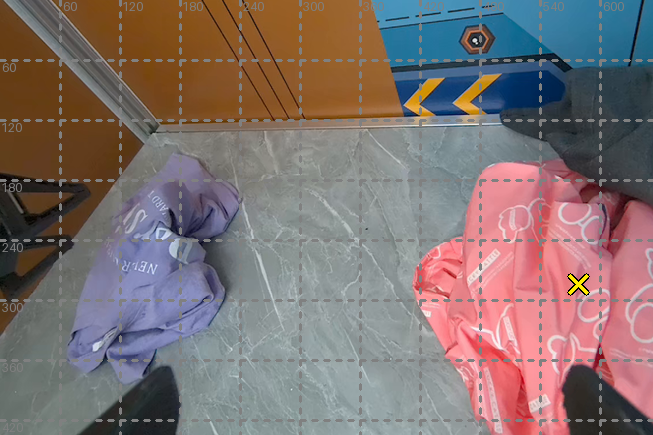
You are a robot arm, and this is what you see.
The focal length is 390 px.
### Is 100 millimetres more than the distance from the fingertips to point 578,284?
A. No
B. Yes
A

